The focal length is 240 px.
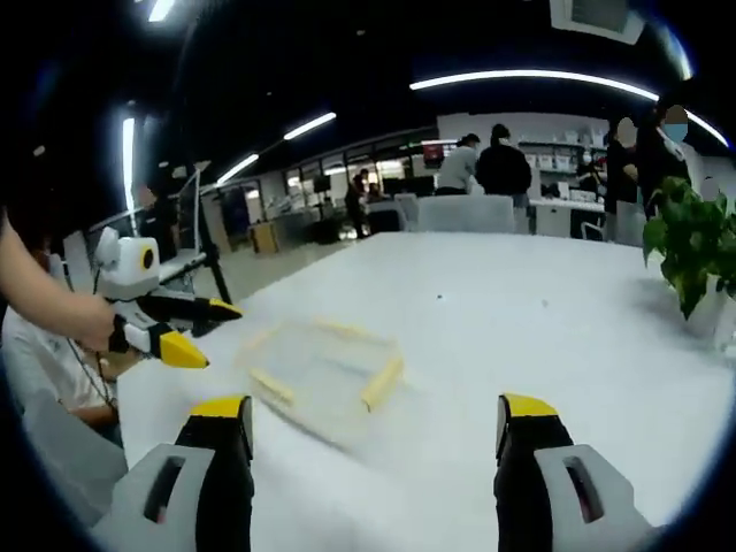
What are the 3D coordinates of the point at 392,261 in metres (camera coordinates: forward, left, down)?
(0.726, -0.065, -0.060)

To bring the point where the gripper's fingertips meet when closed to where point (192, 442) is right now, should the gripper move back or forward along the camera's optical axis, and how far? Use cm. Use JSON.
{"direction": "back", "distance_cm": 7.4}

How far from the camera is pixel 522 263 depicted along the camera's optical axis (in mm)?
559

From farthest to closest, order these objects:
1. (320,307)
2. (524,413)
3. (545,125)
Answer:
(545,125) → (320,307) → (524,413)

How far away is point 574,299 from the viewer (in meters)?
0.351

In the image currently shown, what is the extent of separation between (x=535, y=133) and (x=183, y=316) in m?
5.272

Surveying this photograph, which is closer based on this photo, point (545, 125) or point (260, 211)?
point (545, 125)

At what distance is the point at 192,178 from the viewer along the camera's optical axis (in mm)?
529

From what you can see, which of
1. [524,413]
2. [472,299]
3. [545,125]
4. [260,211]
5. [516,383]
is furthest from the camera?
[260,211]

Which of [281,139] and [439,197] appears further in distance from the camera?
[281,139]

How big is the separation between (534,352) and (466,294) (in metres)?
0.204

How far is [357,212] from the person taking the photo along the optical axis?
403.5 cm

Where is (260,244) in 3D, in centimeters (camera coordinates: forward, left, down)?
(442.1, 218.4, -74.0)

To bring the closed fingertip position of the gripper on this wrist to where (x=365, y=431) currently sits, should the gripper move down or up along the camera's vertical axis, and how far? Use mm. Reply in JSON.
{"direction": "down", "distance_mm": 98}

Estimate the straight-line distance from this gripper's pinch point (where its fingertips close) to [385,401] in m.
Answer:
0.147

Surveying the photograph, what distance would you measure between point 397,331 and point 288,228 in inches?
179.24

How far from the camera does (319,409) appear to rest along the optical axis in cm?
25.0

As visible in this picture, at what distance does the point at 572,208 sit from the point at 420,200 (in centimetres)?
204.4

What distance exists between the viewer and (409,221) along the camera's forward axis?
212.8cm

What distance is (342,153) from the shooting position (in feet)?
15.603

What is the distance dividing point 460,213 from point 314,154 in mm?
4961

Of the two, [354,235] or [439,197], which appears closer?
[439,197]

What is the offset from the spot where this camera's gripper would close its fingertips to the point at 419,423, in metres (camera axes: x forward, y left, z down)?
(0.087, -0.038, 0.090)

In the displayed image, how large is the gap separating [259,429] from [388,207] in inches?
151.02

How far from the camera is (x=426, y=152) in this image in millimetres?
2553

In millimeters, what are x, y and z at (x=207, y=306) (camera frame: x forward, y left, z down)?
(263, 212, 32)

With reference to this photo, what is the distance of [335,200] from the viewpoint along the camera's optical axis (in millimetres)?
5005
